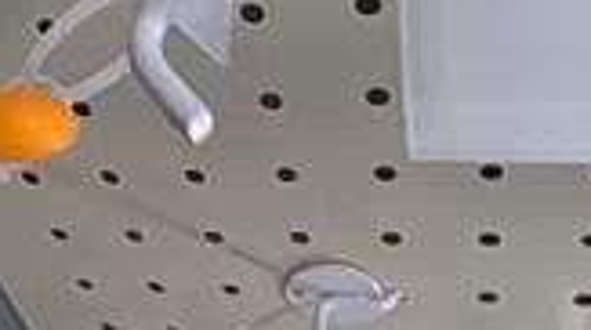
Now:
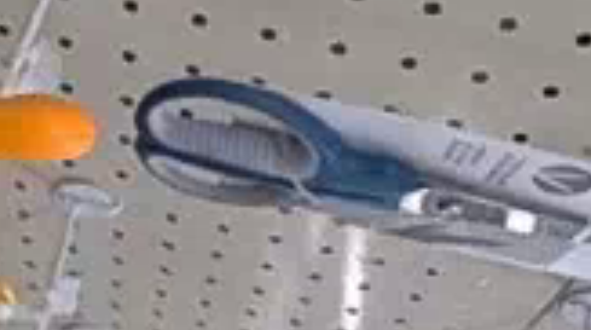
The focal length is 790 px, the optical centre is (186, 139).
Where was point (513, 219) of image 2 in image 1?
out of view
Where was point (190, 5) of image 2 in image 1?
out of view
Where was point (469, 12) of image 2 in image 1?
out of view
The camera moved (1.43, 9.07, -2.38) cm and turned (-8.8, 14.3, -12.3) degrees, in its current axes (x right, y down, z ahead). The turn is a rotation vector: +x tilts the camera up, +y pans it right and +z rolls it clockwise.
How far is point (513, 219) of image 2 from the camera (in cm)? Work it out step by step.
In image 1: out of view, so can't triangulate
Estimated depth ≈ 25.1 cm
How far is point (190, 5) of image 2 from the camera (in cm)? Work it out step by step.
In image 1: out of view, so can't triangulate
Estimated depth ≈ 31.8 cm
